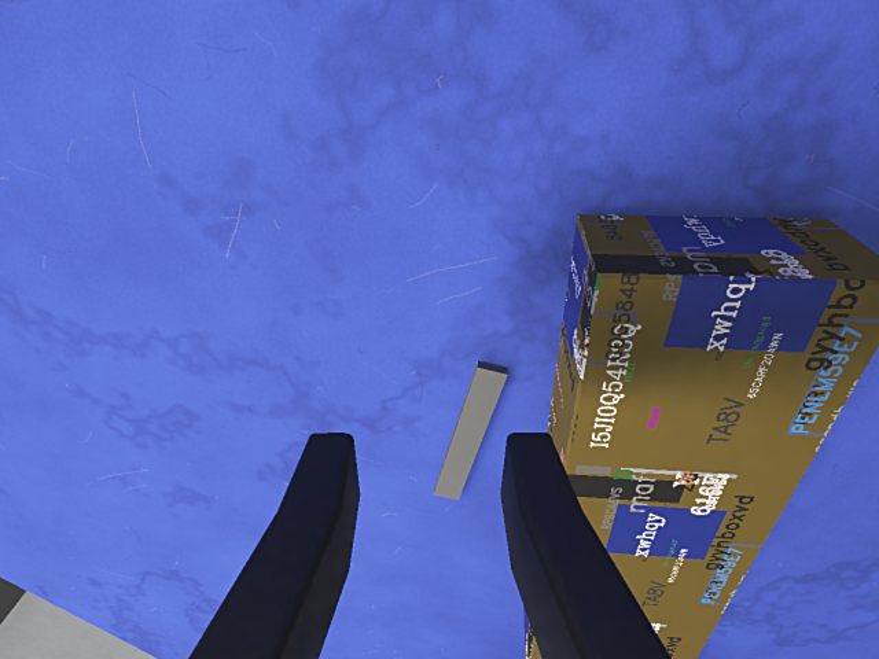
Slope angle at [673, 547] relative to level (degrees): 0°
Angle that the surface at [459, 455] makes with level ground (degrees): 0°
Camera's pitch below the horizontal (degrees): 55°
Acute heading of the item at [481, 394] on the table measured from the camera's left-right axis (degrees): 77°
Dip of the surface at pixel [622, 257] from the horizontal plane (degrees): 90°
